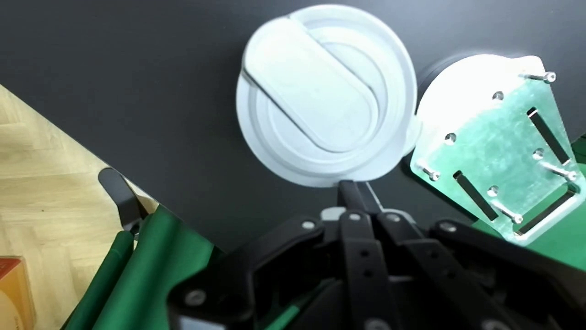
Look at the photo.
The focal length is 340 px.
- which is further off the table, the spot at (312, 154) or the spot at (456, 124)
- The spot at (312, 154)
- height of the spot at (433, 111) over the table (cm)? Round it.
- 2 centimetres
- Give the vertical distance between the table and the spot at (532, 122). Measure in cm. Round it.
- 2 centimetres
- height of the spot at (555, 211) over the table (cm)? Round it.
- 2 centimetres
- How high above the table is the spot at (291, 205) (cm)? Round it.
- 0 centimetres
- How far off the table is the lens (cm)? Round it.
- 39 centimetres
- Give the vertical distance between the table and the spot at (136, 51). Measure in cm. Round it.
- 0 centimetres
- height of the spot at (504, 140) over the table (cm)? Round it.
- 2 centimetres
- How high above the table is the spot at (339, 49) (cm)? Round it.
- 24 centimetres
